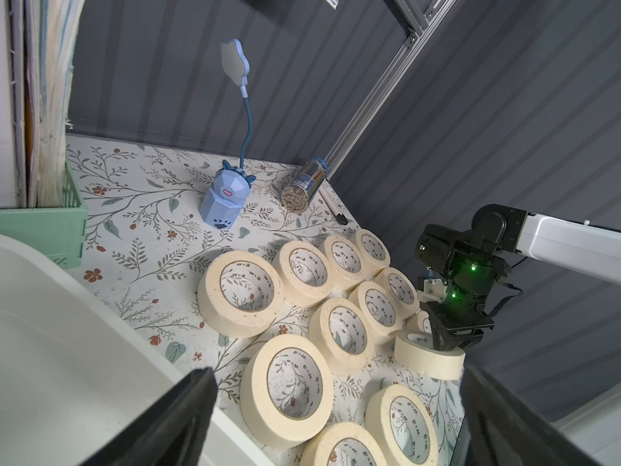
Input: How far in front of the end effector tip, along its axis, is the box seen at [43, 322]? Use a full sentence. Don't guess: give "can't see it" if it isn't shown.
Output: Moving straight along its axis, the tool tip reaches the level of the box seen at [43, 322] after 11 centimeters.
